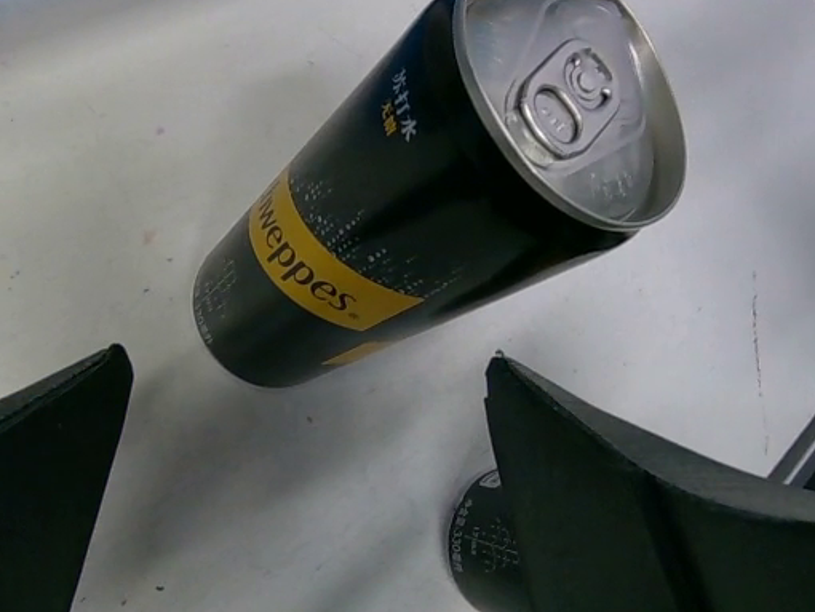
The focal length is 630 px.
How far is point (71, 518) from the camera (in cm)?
11.7
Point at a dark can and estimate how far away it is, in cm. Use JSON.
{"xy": [508, 146], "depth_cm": 9.4}
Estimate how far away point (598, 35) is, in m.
0.11
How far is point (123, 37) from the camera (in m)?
0.23
